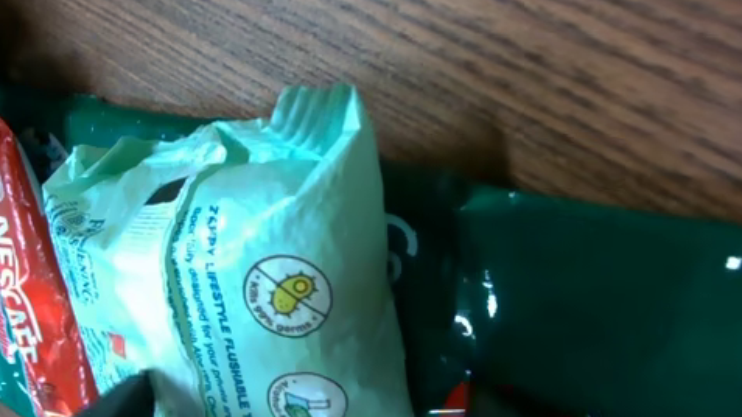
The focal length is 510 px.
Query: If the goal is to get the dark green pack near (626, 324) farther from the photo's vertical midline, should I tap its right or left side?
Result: Left
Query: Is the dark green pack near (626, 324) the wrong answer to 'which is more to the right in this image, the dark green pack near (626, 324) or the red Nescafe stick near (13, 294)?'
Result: No
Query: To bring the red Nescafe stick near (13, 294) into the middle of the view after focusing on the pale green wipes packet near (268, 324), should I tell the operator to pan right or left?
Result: Left
